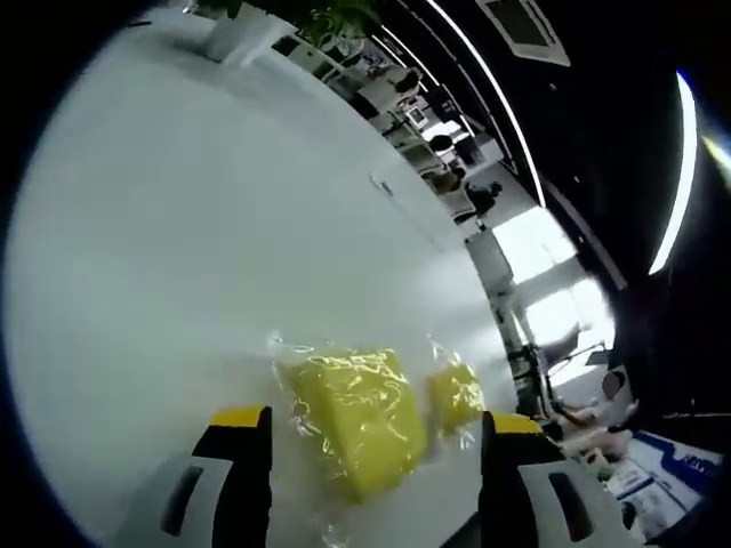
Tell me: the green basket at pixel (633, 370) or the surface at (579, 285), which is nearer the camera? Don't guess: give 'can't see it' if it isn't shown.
can't see it

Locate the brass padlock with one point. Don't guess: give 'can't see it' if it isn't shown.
can't see it

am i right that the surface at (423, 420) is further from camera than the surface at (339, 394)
Yes.

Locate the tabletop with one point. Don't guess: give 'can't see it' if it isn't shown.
(206, 263)

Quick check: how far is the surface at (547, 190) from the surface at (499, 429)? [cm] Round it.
My estimate is 540 cm.

